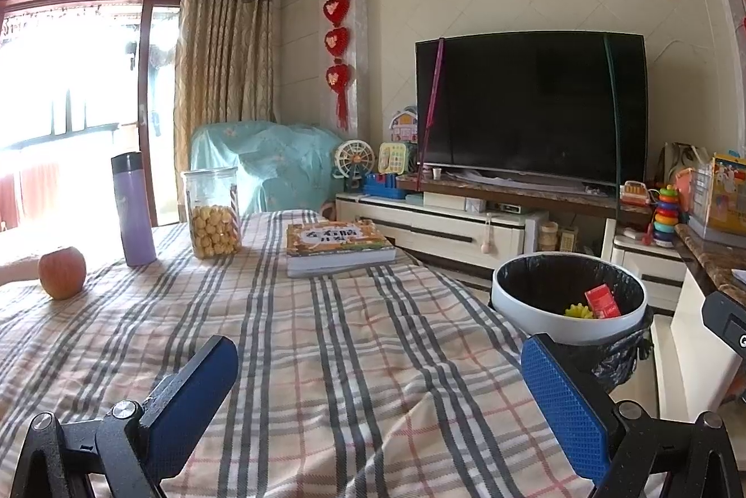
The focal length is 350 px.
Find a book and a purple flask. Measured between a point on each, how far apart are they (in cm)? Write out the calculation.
Book: at (329, 247), depth ≈ 51.4 cm
Purple flask: at (129, 178), depth ≈ 47.5 cm
Offset in the image plane ≈ 36.8 cm
Depth offset = 51.4 - 47.5 = 3.9 cm
Distance = sqrt(offset in the image plane^2 + depth offset^2) = sqrt(36.8^2 + 3.9^2) = 37.0 cm
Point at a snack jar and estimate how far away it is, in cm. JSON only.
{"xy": [210, 191], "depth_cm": 53.4}
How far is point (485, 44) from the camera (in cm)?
147.4
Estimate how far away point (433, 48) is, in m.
1.650
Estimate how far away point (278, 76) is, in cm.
278.3
